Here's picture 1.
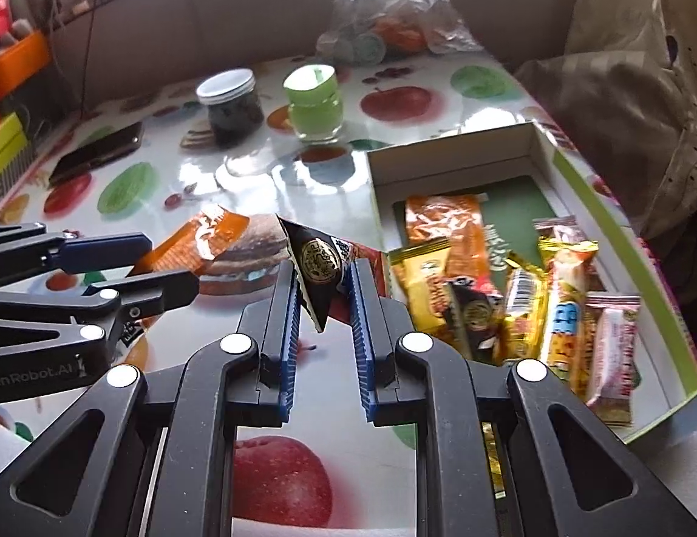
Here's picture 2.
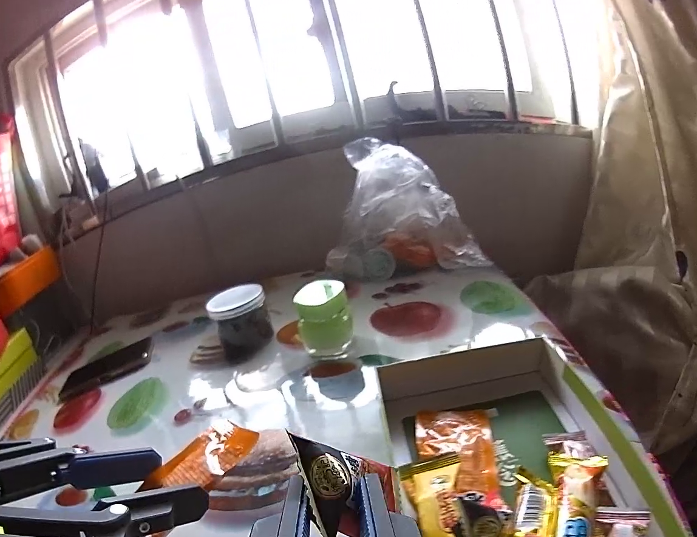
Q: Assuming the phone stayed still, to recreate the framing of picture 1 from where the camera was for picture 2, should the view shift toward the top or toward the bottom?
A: Toward the bottom.
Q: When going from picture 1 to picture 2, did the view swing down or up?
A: Up.
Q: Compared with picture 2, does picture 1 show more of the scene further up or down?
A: Down.
